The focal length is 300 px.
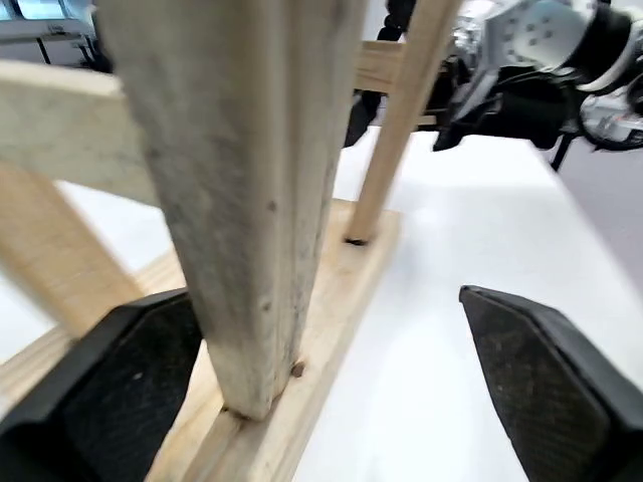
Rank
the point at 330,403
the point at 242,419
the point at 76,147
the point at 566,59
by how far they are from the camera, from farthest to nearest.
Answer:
the point at 566,59 > the point at 330,403 > the point at 242,419 > the point at 76,147

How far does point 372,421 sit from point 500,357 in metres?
0.099

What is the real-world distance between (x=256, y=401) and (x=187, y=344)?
3.6 cm

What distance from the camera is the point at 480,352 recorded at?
0.281ft

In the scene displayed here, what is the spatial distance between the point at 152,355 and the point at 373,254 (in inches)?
8.17

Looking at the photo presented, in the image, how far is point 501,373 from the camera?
74 mm

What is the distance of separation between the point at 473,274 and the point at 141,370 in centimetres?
24.5

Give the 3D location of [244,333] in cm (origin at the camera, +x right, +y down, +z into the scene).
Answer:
(-2.1, 1.7, 7.4)

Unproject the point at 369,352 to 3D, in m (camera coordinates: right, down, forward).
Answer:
(0.023, 0.054, 0.185)

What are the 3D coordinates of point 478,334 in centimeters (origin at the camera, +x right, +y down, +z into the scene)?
(4.2, 2.0, 8.7)

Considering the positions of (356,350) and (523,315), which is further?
(356,350)

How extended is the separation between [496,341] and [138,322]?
8.3cm

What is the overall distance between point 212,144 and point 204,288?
34 millimetres

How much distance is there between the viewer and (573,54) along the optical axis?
25.2 centimetres

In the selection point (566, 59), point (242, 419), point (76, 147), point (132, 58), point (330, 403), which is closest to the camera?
point (132, 58)

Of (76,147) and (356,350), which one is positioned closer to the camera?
(76,147)

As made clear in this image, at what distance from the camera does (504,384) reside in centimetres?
7.2

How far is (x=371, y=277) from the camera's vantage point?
0.773ft

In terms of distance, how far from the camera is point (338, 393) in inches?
6.43

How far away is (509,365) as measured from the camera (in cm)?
7.1

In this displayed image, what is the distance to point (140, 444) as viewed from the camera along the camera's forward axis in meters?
0.063

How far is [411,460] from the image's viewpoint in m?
0.139

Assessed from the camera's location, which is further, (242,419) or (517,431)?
(242,419)
